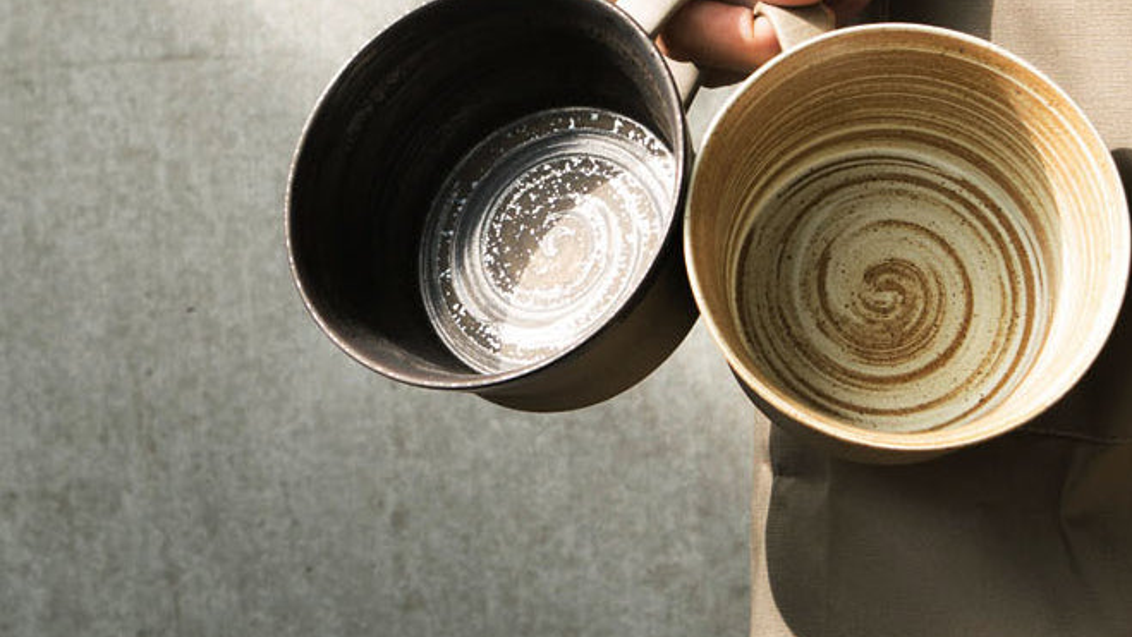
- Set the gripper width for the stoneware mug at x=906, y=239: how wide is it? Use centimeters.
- Just about 9.4 cm.
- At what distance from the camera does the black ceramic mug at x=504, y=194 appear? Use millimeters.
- 474 mm or so.
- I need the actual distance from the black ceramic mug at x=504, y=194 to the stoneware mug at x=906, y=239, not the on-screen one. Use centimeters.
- Straight line: 9.2 cm.
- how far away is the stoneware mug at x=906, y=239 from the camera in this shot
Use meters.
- The stoneware mug at x=906, y=239 sits about 0.448 m away.
